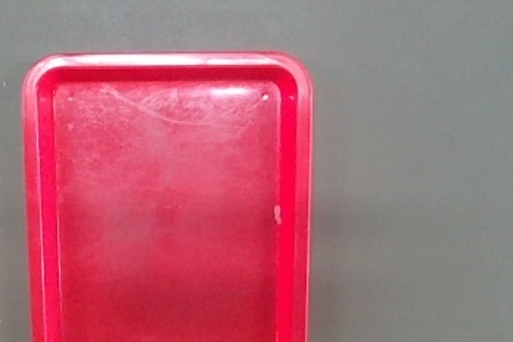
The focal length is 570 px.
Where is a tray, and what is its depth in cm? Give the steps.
Location: (168, 161)
Edges: (28, 229), (309, 225)
Size in pixels = √((309 - 28)² + (229 - 225)²) = 281 px
Actual size ≈ 26.5 cm
Distance = focal length · actual size / size in pixels = 570 · 26.5 / 281 = 53.8 cm
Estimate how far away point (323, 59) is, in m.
0.540
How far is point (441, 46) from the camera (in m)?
0.536
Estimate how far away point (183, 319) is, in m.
0.574
